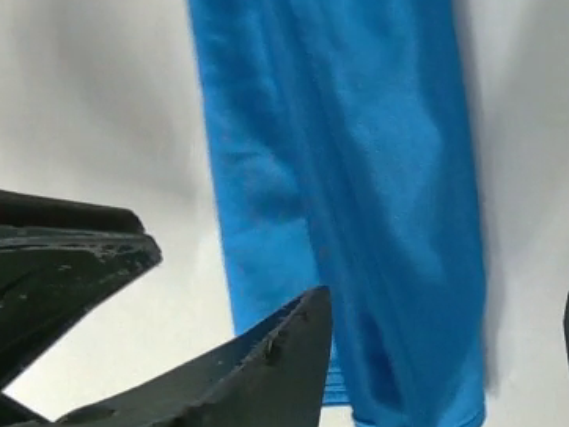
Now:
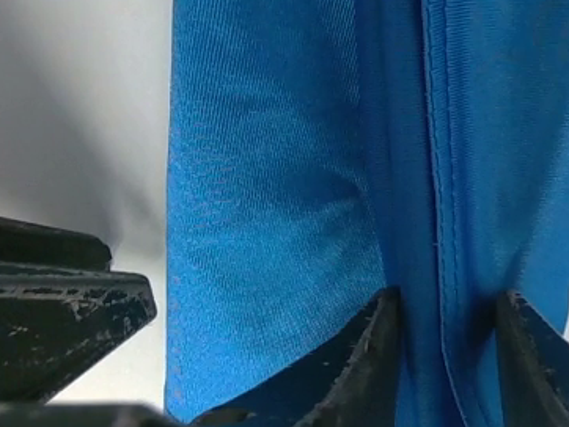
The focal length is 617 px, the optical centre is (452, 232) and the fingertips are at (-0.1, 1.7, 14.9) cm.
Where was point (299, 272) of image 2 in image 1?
[294, 262]
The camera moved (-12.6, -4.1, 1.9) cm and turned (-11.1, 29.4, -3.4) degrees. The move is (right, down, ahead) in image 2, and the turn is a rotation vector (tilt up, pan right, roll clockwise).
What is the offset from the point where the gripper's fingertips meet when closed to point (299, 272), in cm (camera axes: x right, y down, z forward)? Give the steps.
In image 1: (294, 262)
Lens distortion: small
With the camera's turn undone = (294, 262) rotated by (11.1, -29.4, 3.4) degrees = (-144, 103)
Parallax in x = -144 - 299 = -443 px
Pixels from centre = -144 - 452 = -596 px
Depth = (focal length * move right - pixels from centre * move ahead) / parallax = (617 * (-12.6) - (-596) * 1.9) / (-443) = (-7774.2 - (-1132.4)) / (-443) = -6641.8 / (-443) = 15.0 cm
Right of the camera = (x - centre x) * depth / focal length = (299 - 452) * 15.0 / 617 = -3.7 cm
Down from the camera = (y - centre y) * depth / focal length = (272 - 232) * 15.0 / 617 = 1.0 cm
Offset = (right, down, depth) - fingertips = (-3.7, 1.0, 15.0) - (-0.1, 1.7, 14.9) = (-3.6, -0.7, 0.1) cm
Between the fingers? maybe
